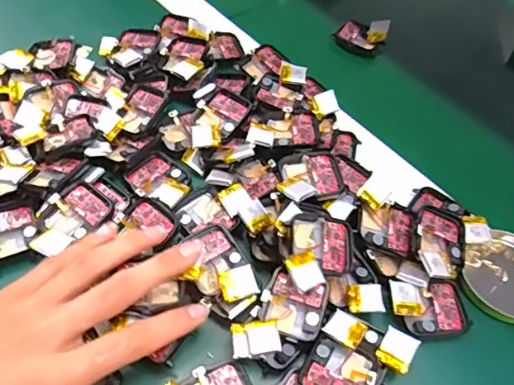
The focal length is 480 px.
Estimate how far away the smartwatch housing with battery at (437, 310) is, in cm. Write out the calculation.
Edges: (397, 319), (469, 319)
True span ≈ 4.6 cm
Span in the image = 469 − 397 = 72 px
Distance from the camera = focal length × true span / span in the image = 480 × 4.6 / 72 = 30.7 cm
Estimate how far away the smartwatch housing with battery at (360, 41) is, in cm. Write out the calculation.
Edges: (332, 36), (387, 36)
True span ≈ 5.4 cm
Span in the image = 387 − 332 = 55 px
Distance from the camera = focal length × true span / span in the image = 480 × 5.4 / 55 = 47.1 cm
